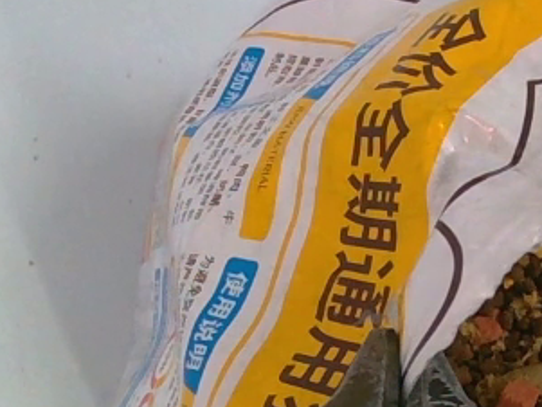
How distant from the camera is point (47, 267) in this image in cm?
45.4

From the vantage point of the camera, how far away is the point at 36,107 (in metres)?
0.470

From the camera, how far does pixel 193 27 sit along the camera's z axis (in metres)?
0.455

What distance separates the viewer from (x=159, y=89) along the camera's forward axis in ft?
1.490

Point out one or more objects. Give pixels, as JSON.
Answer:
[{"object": "bag", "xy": [370, 184]}]

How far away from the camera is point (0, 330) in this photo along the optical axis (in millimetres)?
455

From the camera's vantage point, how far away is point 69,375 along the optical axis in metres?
0.442

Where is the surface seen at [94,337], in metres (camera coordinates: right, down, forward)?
(-0.094, 0.074, 0.442)

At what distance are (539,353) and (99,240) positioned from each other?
245 mm

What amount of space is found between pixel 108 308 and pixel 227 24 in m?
0.170

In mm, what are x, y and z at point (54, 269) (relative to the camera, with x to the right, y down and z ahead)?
(-116, 37, 453)

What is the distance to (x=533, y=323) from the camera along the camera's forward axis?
36.8 cm

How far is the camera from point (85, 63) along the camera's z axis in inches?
18.37
